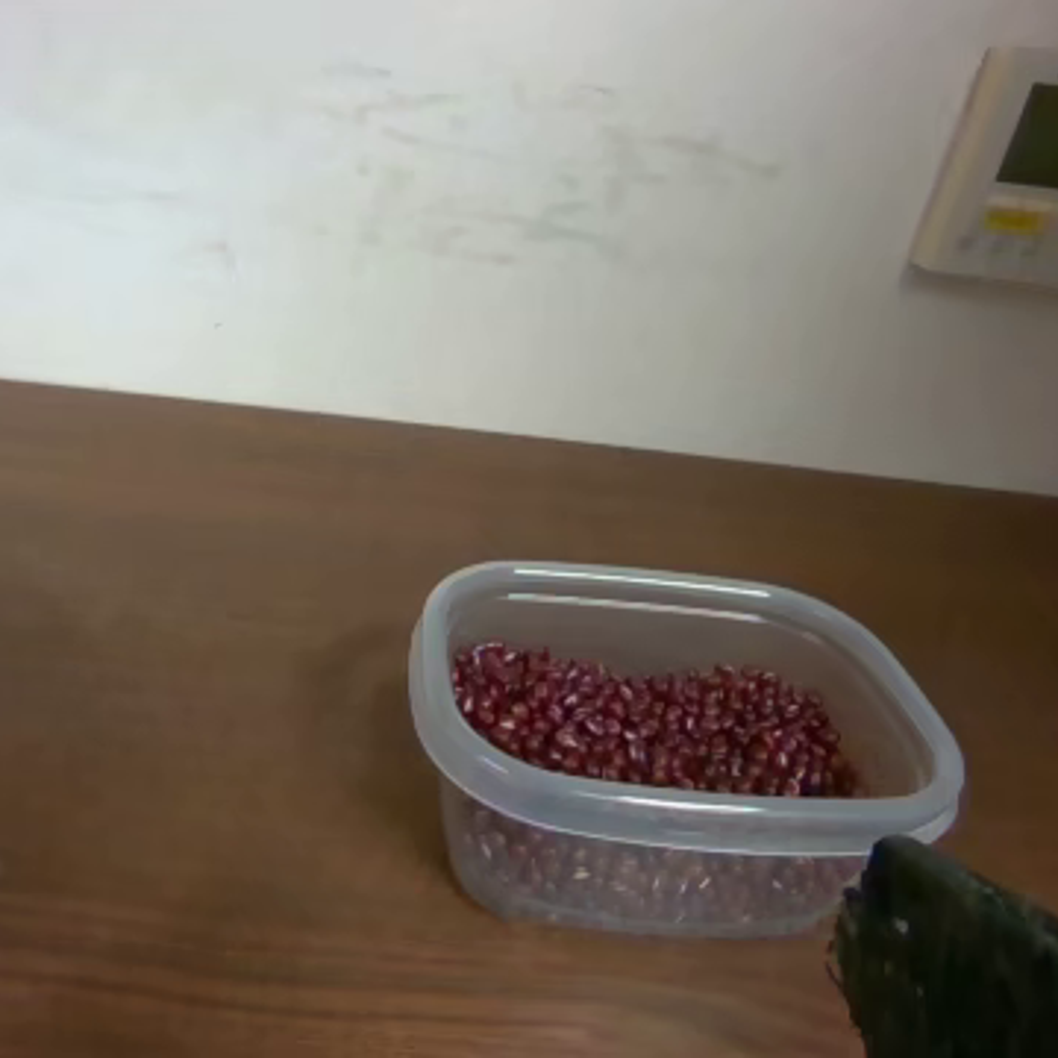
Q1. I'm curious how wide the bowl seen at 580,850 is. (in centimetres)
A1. Best guess: 15.5 centimetres.

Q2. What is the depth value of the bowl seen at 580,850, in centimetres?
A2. 26.6 centimetres from the camera.

